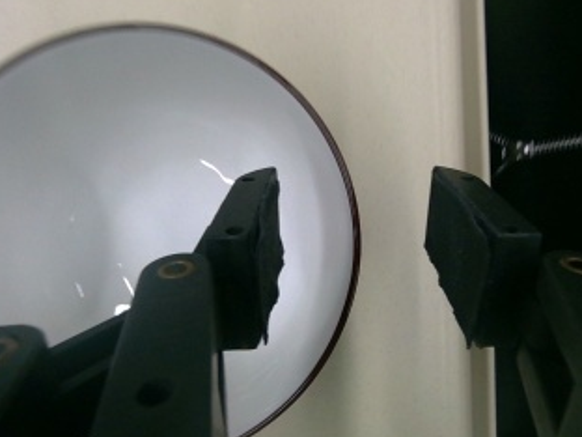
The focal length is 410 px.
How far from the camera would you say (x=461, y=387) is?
0.548 feet

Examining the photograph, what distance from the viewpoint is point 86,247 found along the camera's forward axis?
173 mm

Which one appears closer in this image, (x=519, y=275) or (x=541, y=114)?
(x=519, y=275)

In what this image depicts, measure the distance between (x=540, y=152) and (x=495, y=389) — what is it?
10.4cm

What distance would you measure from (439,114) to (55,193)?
0.519ft

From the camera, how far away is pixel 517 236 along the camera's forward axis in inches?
2.89

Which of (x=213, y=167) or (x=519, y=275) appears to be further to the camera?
(x=213, y=167)

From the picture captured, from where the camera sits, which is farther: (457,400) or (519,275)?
(457,400)

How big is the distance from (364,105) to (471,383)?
127 millimetres

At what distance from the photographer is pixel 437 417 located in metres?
0.168

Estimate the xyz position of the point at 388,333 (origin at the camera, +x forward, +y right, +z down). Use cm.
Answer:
(17.0, 4.2, 4.9)

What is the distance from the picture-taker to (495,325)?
81 mm

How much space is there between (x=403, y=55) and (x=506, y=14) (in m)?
0.049

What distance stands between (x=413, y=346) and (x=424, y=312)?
0.015 metres

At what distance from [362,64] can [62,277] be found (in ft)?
0.501

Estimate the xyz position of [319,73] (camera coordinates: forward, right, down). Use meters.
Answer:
(0.170, 0.013, -0.061)

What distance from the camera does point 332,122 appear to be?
6.69 inches

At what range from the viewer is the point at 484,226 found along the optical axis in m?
0.079

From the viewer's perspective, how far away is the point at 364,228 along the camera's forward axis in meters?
0.170

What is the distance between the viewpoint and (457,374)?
0.549 feet

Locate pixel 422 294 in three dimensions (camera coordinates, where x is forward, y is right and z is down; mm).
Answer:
(169, 57, 32)
